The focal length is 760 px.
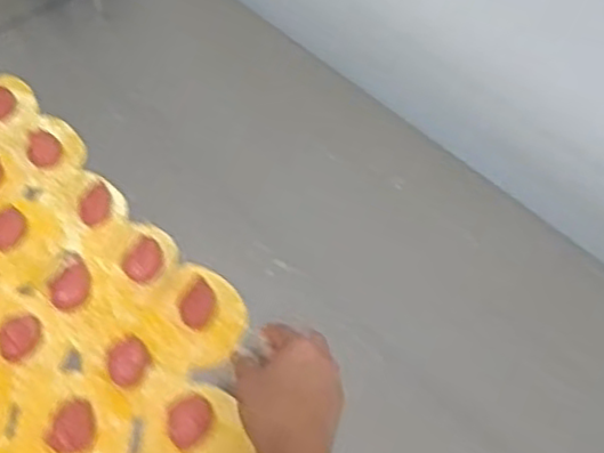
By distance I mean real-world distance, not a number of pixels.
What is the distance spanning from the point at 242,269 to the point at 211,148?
0.145 metres

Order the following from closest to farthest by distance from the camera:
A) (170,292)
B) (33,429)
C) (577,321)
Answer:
1. (33,429)
2. (170,292)
3. (577,321)

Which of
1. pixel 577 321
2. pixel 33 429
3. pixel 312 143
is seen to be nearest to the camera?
pixel 33 429

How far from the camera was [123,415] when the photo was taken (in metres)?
0.567

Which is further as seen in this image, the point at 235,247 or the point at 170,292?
the point at 235,247

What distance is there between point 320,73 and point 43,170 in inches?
14.24

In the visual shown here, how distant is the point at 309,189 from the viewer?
2.969ft

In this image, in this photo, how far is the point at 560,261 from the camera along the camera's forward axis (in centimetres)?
83.3

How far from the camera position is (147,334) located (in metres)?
0.606

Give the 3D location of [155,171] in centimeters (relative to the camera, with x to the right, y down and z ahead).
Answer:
(-17.5, -6.4, 89.1)

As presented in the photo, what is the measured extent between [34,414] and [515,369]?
47.8 centimetres

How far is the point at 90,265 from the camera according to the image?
63.4cm

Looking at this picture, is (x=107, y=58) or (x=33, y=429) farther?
(x=107, y=58)

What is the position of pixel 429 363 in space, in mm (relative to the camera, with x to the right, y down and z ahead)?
(118, 134, 861)

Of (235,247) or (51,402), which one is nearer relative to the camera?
(51,402)

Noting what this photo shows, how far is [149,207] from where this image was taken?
35.16 inches

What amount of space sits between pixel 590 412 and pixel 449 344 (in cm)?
13.1

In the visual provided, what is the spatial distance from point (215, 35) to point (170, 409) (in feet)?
1.558

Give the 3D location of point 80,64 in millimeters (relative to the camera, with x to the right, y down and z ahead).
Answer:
(-257, -187, 843)

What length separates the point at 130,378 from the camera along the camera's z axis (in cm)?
57.9

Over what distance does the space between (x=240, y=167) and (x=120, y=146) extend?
0.470 feet

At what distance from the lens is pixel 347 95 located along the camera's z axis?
0.894 meters

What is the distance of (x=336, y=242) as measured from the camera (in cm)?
90.2
